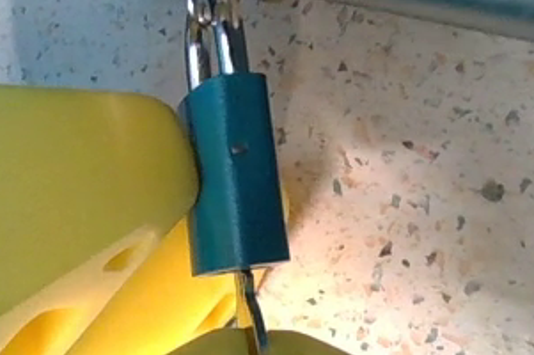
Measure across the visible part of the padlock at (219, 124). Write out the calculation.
True size ~ 1.1 cm
Opposite edges: (187, 127), (270, 121)
Size in pixels = sqrt((270 - 187)**2 + (127 - 121)**2) = 83 px
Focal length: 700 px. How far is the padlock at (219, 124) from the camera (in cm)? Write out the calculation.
Depth = focal length * true size / size in pixels = 700 * 1.1 / 83 = 9.3 cm
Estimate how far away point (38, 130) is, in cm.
8.1
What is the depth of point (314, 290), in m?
0.14
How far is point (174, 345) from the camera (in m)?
0.12
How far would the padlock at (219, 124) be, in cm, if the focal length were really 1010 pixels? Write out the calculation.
Depth = focal length * true size / size in pixels = 1010 * 1.1 / 83 = 13.4 cm
